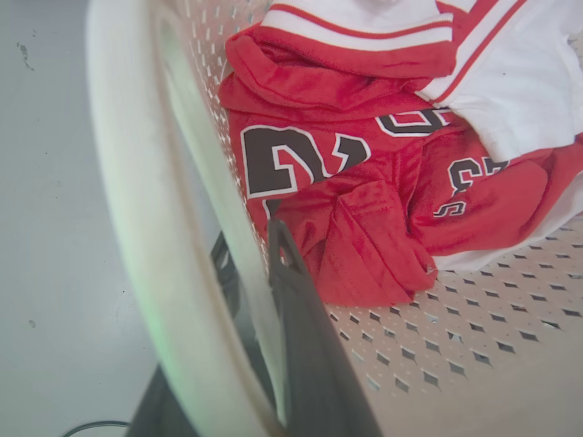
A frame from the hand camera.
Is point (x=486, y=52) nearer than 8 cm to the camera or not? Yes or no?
no
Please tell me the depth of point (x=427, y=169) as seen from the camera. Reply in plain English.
Roughly 21.6 cm from the viewpoint.
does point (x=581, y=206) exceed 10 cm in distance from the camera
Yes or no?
yes
